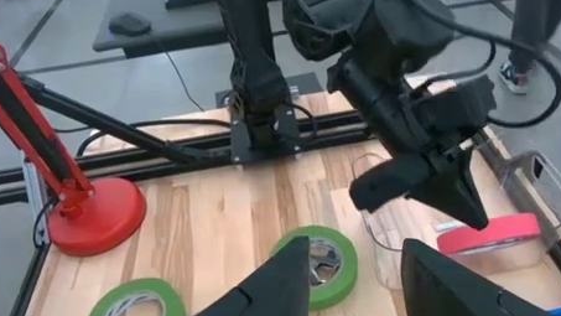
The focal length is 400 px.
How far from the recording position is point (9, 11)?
4135 mm

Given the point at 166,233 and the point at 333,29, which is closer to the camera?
the point at 333,29

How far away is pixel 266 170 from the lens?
0.718 m

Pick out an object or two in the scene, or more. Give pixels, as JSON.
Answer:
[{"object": "red-pink tape", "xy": [491, 233]}, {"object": "clear bin", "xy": [535, 184]}]

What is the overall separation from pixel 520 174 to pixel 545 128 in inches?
65.05

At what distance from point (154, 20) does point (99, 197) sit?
592mm

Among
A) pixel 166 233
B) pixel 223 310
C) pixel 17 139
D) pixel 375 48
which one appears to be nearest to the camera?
pixel 223 310

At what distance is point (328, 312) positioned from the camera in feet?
1.641

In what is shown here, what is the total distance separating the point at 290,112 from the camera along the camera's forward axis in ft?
2.563

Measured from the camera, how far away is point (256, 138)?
0.718 m

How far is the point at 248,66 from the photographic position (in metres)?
0.618

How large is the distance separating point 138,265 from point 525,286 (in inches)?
21.27

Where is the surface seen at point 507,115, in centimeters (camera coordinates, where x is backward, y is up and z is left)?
(-204.8, 22.6, -120.3)

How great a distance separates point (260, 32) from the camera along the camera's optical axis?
616 millimetres

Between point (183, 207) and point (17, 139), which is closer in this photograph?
point (17, 139)

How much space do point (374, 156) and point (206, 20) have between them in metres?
0.605

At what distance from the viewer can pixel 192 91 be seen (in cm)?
264.0

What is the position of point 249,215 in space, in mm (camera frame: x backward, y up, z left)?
(-646, -92, 48)
